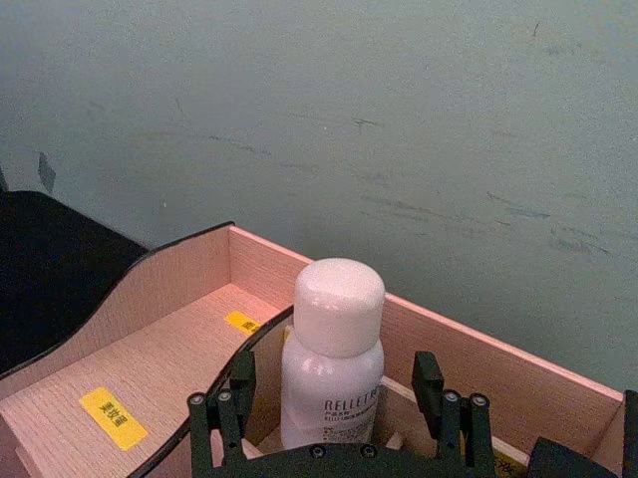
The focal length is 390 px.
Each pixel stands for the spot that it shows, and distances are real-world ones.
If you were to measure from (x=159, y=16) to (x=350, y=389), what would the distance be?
0.408 metres

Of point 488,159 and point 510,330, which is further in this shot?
point 510,330

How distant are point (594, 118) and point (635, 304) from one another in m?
0.118

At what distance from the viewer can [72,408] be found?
0.708ft

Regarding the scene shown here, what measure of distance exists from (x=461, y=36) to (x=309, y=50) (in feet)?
0.386

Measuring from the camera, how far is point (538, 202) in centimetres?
25.2

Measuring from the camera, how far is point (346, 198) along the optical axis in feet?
1.106

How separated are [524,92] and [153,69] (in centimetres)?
37.1

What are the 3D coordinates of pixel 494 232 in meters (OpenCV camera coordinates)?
(0.125, -0.005, 0.275)

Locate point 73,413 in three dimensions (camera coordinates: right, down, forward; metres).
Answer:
(-0.134, 0.096, 0.213)

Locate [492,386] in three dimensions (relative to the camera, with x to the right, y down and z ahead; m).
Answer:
(0.096, 0.081, 0.212)

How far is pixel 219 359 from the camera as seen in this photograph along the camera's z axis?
0.258 m

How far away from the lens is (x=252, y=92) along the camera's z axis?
356 millimetres

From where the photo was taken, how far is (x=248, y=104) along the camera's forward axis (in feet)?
1.191

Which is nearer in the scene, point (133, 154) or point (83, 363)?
point (83, 363)

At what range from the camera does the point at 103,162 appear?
0.556 m

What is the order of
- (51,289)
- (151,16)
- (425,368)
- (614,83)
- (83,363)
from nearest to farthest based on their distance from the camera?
(425,368), (614,83), (83,363), (151,16), (51,289)

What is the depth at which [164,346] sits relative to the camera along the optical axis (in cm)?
26.5

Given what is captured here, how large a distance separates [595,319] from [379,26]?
0.245m

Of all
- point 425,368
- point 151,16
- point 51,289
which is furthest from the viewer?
point 51,289

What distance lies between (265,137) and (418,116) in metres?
0.149

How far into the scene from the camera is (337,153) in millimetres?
327
